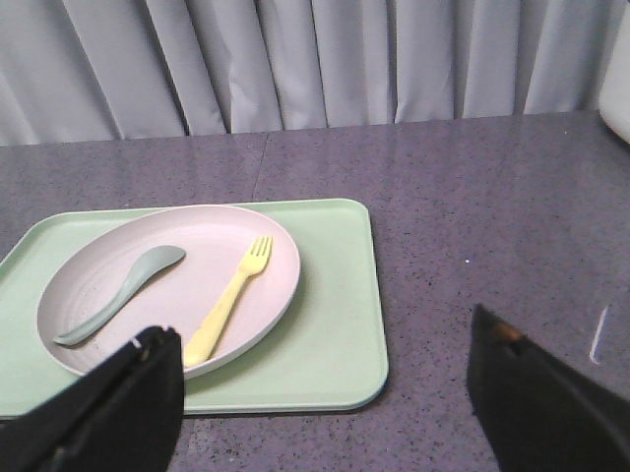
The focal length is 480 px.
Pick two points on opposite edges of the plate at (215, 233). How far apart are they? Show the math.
True size ≈ 22.1 cm
Opposite edges: (48, 286), (292, 294)
Size in pixels = √((292 − 48)² + (294 − 286)²) = 244 px
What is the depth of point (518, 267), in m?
0.45
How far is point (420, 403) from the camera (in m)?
0.34
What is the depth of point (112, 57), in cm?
69.3
